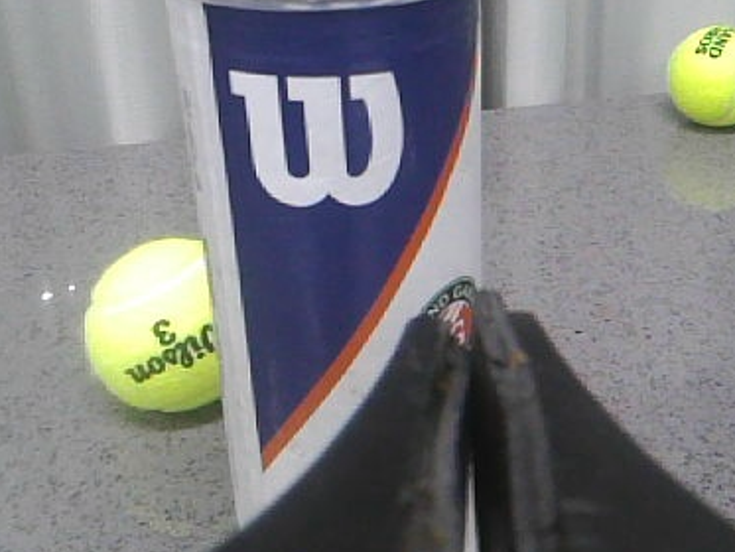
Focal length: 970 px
- is pixel (726, 235) behind pixel (337, 10) depth-wise
True or false?
- True.
- is pixel (609, 113) behind pixel (497, 219) depth-wise
True or false?
- True.
- is pixel (489, 213) behind pixel (696, 351) depth-wise
True or false?
- True.
- Where along the depth axis is pixel (32, 215), counting from the camera?
- 550 millimeters.
- Measure pixel (32, 215) to pixel (696, 351), straight line.
- 356 millimeters.
- Using depth, how far is pixel (497, 219) from pixel (609, 113)?
- 170 millimeters.
